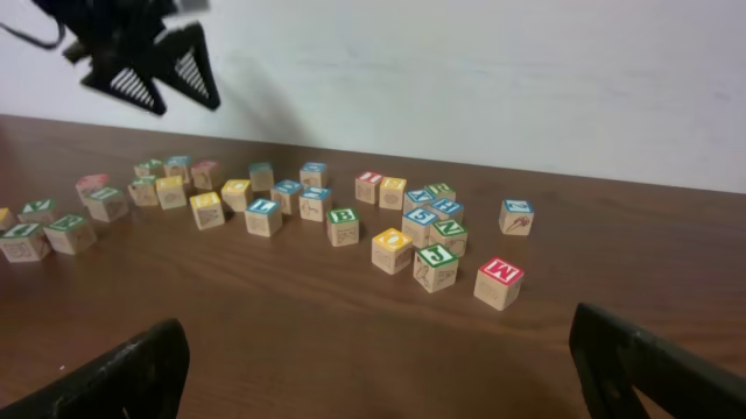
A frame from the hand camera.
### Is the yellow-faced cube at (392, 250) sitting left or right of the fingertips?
right

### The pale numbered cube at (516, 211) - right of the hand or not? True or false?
True.

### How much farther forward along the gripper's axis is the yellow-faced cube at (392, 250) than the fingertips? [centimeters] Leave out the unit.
24.2

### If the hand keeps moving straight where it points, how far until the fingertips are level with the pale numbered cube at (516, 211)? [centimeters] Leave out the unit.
31.6

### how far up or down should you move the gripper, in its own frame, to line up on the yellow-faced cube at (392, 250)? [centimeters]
down: 11.8

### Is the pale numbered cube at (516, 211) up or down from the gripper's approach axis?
down

